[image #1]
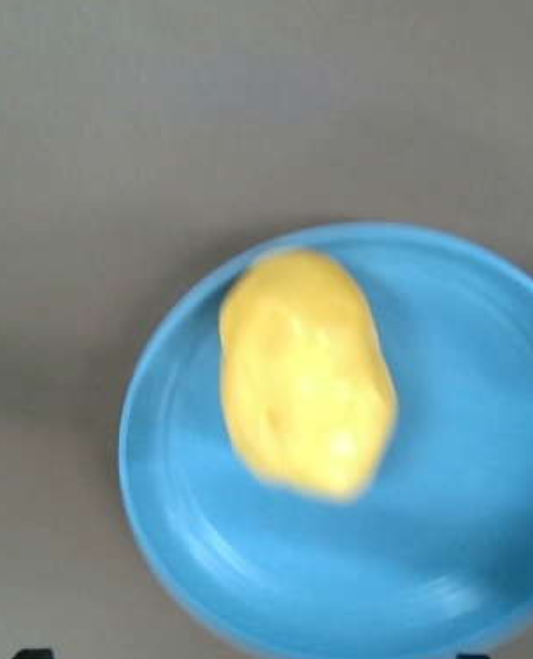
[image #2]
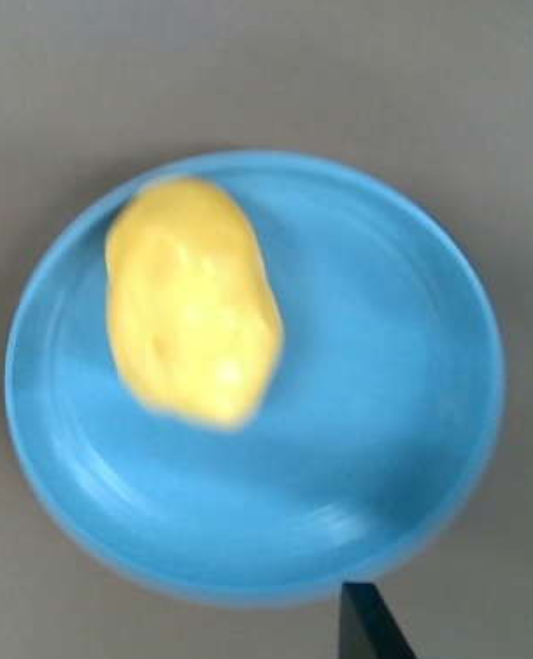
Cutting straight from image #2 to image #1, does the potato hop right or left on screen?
Right
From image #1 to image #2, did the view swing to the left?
No
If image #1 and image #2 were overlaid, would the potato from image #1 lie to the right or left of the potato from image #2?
Right
